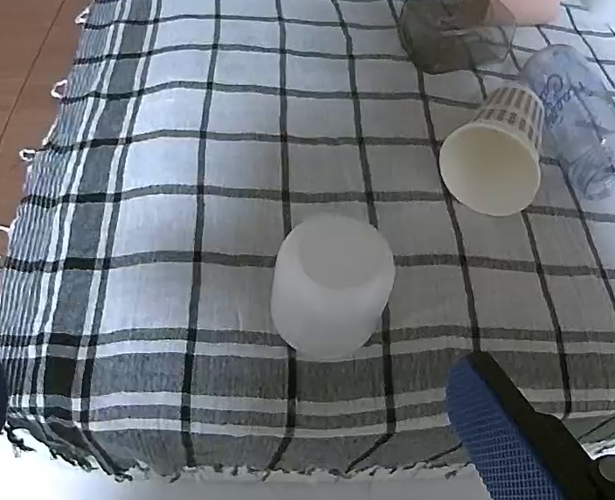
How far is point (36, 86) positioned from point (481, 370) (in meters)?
0.45

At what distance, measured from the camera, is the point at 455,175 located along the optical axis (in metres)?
0.37

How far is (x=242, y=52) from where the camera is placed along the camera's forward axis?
447 millimetres

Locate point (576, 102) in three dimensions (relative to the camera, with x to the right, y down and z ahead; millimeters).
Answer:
(213, -108, 371)

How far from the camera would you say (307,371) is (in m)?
0.31

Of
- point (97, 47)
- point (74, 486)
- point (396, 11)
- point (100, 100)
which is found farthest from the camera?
point (396, 11)

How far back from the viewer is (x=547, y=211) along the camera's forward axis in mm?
387

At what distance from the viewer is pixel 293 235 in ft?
0.94

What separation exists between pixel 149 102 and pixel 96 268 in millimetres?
154

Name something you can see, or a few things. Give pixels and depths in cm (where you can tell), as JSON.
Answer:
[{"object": "checked cloth", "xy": [233, 100], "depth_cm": 41.6}, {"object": "dark square cup", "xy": [454, 32], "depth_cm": 42.0}, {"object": "frosted white cup", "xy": [332, 286], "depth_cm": 26.8}, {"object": "clear bluish cup", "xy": [577, 120]}, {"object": "paper cup", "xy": [494, 151], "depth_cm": 34.3}]

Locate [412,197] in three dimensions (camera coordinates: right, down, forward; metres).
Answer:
(0.076, -0.037, 0.382)

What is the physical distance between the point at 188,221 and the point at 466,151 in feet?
0.65

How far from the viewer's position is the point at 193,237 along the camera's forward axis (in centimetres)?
34.7

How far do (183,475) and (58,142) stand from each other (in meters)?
0.27

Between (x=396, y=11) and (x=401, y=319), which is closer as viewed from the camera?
(x=401, y=319)

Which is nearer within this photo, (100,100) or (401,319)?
(401,319)

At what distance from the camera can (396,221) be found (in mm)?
370

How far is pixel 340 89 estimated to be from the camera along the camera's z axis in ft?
1.42
